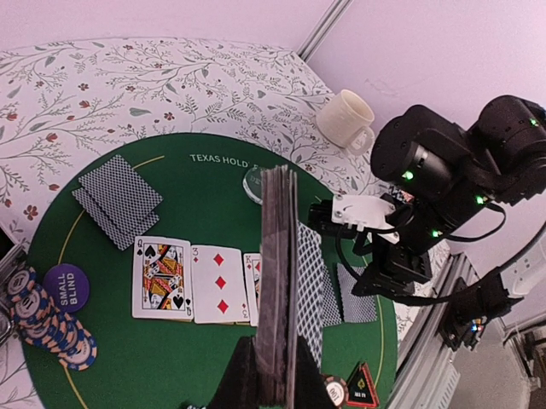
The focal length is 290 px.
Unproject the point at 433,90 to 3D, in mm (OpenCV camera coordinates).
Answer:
(401, -271, 604)

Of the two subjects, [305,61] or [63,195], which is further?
[305,61]

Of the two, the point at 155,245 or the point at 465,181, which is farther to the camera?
the point at 155,245

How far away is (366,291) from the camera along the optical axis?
12.58 inches

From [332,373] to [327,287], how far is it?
11.2 cm

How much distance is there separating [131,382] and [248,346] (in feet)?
0.66

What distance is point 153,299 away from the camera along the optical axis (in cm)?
25.1

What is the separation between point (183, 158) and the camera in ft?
1.20

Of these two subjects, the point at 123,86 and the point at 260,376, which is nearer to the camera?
the point at 260,376

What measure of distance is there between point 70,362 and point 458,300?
63.1 cm

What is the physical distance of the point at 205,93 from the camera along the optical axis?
462 millimetres

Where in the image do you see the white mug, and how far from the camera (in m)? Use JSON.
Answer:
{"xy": [345, 119], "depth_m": 0.530}

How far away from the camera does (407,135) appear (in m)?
0.20

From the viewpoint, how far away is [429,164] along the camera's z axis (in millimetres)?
200

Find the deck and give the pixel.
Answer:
(310, 288)

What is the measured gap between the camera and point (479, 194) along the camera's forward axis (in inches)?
8.13

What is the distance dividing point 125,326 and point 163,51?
0.47m

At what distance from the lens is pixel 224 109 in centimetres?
46.5

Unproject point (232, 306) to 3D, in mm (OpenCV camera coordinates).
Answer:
(-40, 110, 287)
